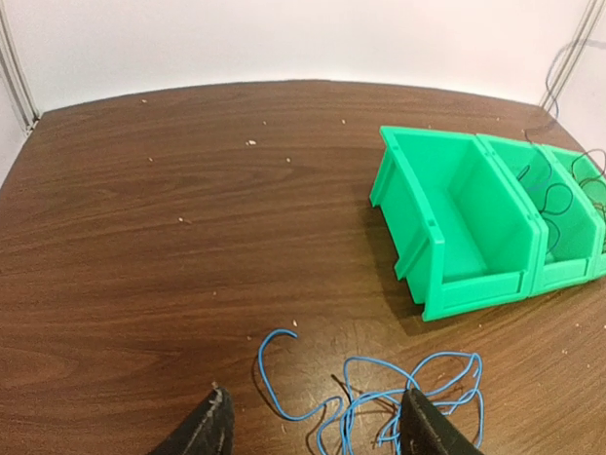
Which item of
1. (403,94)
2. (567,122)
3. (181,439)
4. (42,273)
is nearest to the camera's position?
(181,439)

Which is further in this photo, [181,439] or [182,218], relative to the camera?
[182,218]

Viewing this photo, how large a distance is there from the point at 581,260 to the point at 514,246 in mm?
107

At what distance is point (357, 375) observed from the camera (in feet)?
0.758

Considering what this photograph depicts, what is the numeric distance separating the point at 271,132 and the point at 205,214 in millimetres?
156

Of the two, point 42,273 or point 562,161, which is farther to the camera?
point 562,161

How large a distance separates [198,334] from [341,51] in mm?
508

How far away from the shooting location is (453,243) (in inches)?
12.64

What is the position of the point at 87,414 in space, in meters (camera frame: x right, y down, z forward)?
(-0.165, 0.139, 0.183)

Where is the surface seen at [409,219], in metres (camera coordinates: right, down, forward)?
(0.093, -0.007, 0.276)

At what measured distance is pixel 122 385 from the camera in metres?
0.204

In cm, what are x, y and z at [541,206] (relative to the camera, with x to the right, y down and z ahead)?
(30.4, -2.9, 34.2)

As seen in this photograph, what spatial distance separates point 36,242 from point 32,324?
9.8 centimetres

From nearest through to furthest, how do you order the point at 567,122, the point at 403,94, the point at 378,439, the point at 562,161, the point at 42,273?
the point at 378,439
the point at 42,273
the point at 562,161
the point at 403,94
the point at 567,122

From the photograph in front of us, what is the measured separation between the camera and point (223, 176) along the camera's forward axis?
0.352 metres

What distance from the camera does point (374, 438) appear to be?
0.655ft

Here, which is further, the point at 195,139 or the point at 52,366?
the point at 195,139

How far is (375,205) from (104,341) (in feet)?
0.950

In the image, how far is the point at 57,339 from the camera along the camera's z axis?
0.706ft

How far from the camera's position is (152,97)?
1.493 feet

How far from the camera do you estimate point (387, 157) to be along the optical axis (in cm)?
29.9

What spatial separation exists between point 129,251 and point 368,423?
0.254 metres

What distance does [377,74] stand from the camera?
567 mm
